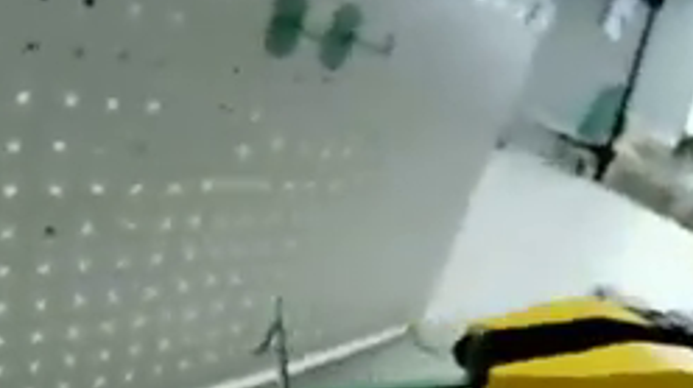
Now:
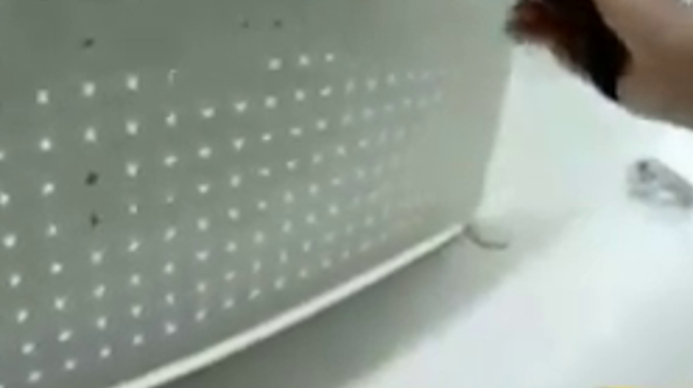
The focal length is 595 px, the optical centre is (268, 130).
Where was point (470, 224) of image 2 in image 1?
[414, 327]
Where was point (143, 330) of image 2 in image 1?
[71, 380]
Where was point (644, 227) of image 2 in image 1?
hidden
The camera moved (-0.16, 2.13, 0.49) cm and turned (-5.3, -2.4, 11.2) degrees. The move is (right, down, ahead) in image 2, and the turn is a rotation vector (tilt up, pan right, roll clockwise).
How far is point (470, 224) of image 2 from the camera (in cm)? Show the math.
Match in image 1: (414, 327)
Lens distortion: too large to triangulate
Depth by eye ~ 67.3 cm
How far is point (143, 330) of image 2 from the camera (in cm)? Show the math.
Match in image 1: (71, 380)
Lens distortion: too large to triangulate
Depth by eye ~ 38.2 cm
